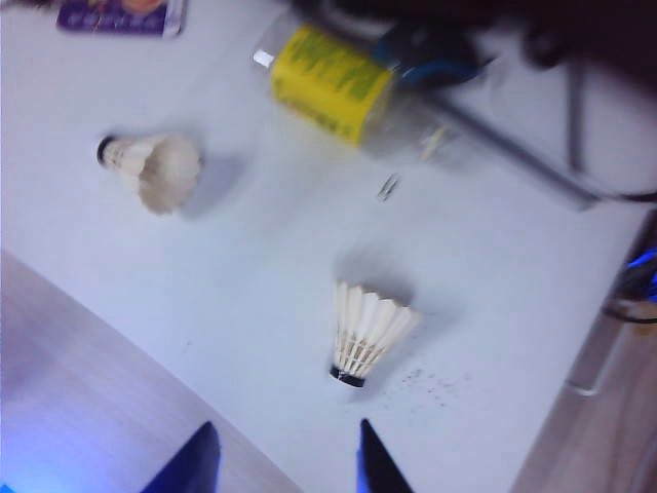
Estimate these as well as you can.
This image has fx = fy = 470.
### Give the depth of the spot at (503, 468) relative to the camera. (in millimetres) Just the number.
343

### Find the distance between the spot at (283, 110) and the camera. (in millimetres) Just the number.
413

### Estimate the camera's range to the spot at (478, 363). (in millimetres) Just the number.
362

